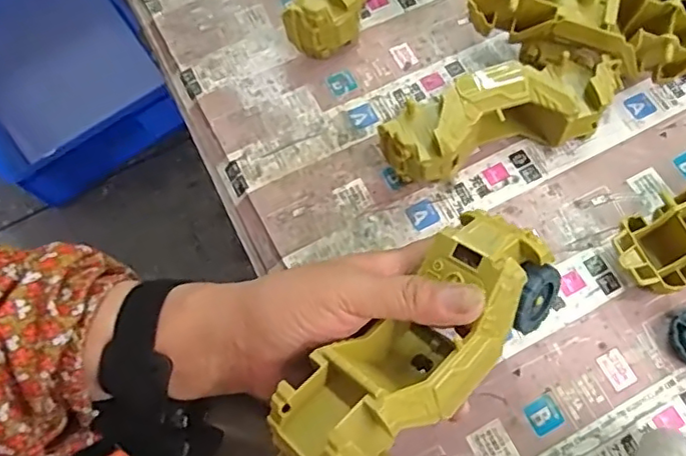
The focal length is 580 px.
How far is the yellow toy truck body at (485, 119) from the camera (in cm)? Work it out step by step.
Edge pixels: (379, 147), (620, 75)
True size ≈ 17.4 cm
Size in pixels = sqrt((620 - 379)^2 + (147 - 75)^2) = 252 px
Depth = focal length * true size / size in pixels = 580 * 17.4 / 252 = 40.0 cm
